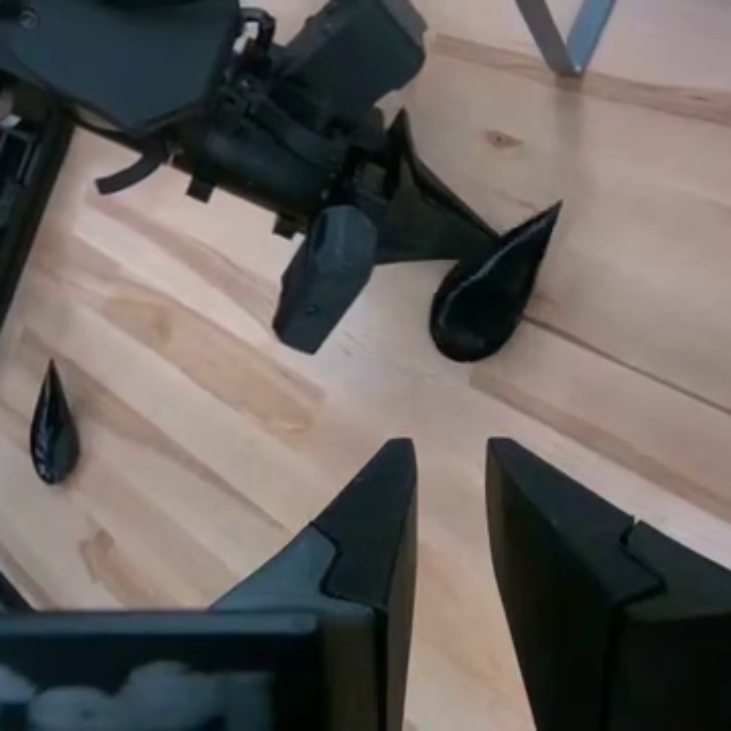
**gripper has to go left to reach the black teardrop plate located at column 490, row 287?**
no

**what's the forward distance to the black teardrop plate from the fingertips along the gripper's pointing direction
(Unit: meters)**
The black teardrop plate: 0.238 m.

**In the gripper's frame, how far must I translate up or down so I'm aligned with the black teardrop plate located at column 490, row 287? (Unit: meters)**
Move the gripper 0.030 m down.

